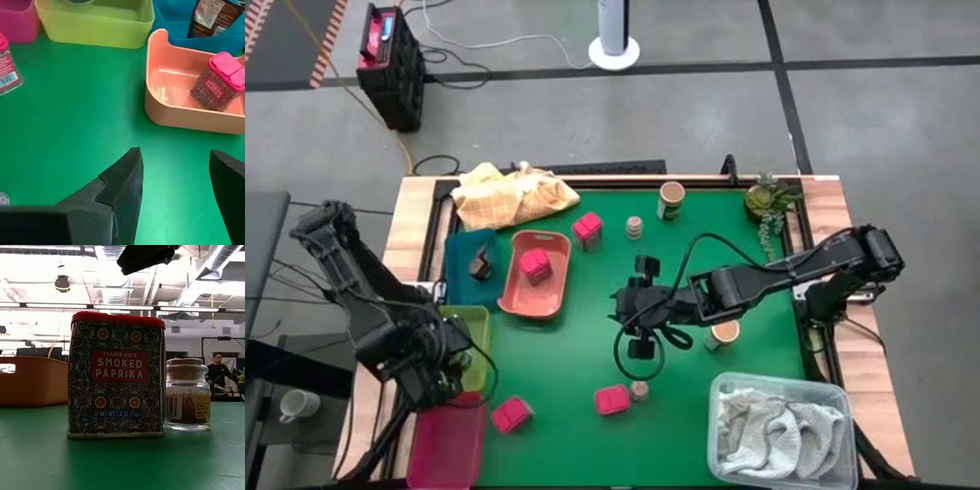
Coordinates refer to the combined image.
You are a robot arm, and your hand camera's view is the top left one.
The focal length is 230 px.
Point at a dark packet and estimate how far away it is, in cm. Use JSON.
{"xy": [214, 10], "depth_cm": 41.2}
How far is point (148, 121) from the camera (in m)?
0.364
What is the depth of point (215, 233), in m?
0.304
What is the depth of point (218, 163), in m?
0.095
